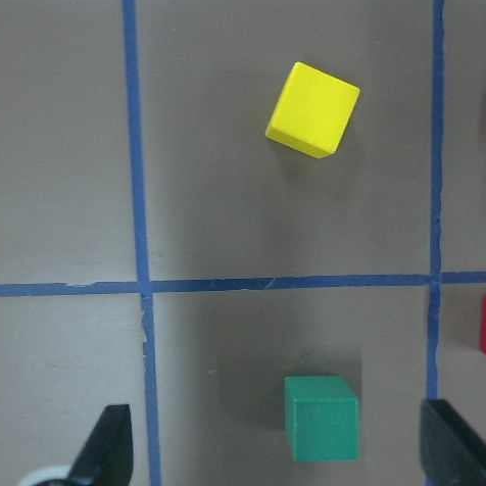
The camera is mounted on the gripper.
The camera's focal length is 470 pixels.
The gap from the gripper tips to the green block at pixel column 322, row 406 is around 8.1 inches.
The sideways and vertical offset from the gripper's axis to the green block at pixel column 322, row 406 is 2.0 inches right and 3.3 inches down.
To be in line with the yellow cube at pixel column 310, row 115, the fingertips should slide 1.5 inches right.
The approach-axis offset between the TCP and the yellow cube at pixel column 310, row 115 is 7.3 inches.
